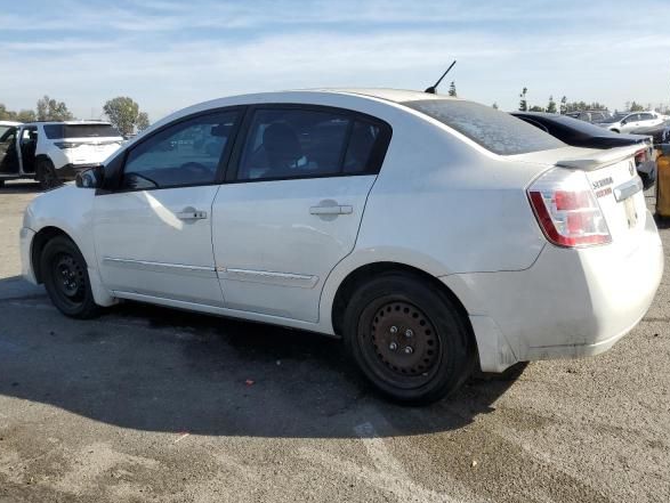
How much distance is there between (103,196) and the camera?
4.85 meters

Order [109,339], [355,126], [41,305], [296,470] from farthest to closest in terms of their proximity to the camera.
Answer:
[41,305]
[109,339]
[355,126]
[296,470]

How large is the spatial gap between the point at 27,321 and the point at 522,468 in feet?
13.6

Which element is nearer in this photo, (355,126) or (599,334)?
(599,334)

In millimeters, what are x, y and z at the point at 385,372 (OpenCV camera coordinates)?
(281, 677, 3628)

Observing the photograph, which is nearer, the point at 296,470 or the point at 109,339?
the point at 296,470

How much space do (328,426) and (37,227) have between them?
3271 millimetres

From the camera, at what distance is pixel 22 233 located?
550 centimetres

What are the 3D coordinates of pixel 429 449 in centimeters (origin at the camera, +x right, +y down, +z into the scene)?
(46, 96, 314)

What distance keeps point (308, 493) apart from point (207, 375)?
4.91ft

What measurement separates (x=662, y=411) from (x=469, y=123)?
186 centimetres

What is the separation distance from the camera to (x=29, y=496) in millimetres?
2843

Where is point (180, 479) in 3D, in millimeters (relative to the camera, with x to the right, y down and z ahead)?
(-699, 1036, 2946)

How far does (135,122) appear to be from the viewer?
3005 inches

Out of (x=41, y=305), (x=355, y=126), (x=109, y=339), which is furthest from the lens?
(x=41, y=305)

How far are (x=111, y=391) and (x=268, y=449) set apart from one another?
126cm

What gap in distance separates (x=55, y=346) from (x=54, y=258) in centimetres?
97

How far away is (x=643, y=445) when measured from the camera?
3.10 meters

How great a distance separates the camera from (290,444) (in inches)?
127

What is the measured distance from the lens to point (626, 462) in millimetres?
2958

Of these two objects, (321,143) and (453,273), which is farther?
(321,143)

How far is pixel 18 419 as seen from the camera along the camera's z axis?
3.59 meters

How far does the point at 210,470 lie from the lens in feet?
9.89
